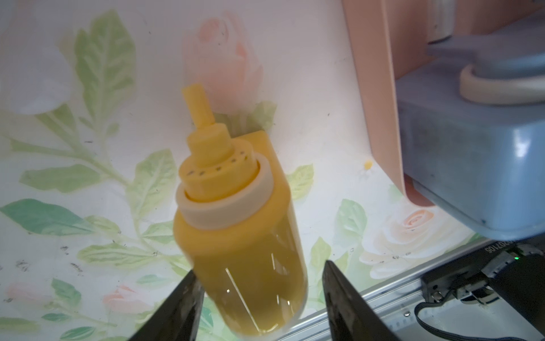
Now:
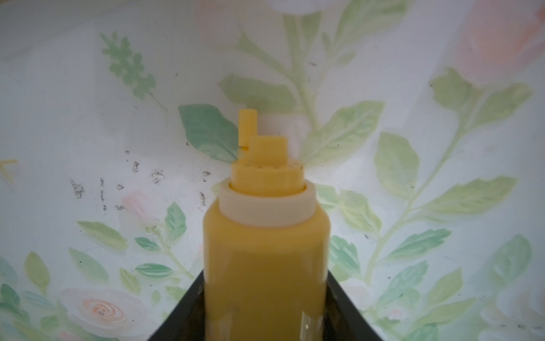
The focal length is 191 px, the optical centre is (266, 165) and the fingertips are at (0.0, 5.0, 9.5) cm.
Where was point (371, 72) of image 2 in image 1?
[141, 132]
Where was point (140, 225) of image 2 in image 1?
[38, 306]
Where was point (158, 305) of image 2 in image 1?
out of view
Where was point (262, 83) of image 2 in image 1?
[58, 169]
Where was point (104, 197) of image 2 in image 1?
out of view
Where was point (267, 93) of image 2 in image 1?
[67, 174]
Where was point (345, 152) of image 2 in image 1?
[166, 193]
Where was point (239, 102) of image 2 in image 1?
[49, 188]
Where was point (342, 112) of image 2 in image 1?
[141, 167]
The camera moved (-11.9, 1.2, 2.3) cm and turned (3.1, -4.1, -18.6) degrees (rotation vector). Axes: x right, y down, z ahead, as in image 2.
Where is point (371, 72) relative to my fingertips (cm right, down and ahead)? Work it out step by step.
Match in image 1: (141, 132)
Lens distortion: small
Corrected for the turn = (141, 132) rotated by (-3.1, 4.1, 18.6) degrees = (175, 110)
Disparity in x = 175 - 371 = -196 px
Pixels from centre = 175 - 266 = -91 px
Depth = (focal length × move right - pixels from centre × move ahead) / disparity = (191 × (-11.9) - (-91) × 2.3) / (-196) = (-2272.9 - (-209.3)) / (-196) = -2063.6 / (-196) = 10.5 cm
Right of the camera ≈ 5.8 cm
Down from the camera ≈ -4.8 cm
From the fingertips = (right, down, depth) - fingertips = (5.8, -4.8, 10.5) - (0.0, 5.0, 9.5) = (5.8, -9.8, 1.0) cm
Between the fingers? no
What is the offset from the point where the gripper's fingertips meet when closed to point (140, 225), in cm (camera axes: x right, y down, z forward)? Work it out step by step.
Match in image 1: (38, 306)
Lens distortion: small
Corrected for the turn = (38, 306) rotated by (-3.1, 4.1, 18.6) degrees = (31, 234)
Disparity in x = 31 - 140 = -109 px
Pixels from centre = 31 - 266 = -235 px
Depth = (focal length × move right - pixels from centre × move ahead) / disparity = (191 × (-11.9) - (-235) × 2.3) / (-109) = (-2272.9 - (-540.5)) / (-109) = -1732.4 / (-109) = 15.9 cm
Right of the camera ≈ -10.5 cm
Down from the camera ≈ 4.7 cm
From the fingertips = (right, down, depth) - fingertips = (-10.5, 4.7, 15.9) - (0.0, 5.0, 9.5) = (-10.5, -0.3, 6.4) cm
Between the fingers? no
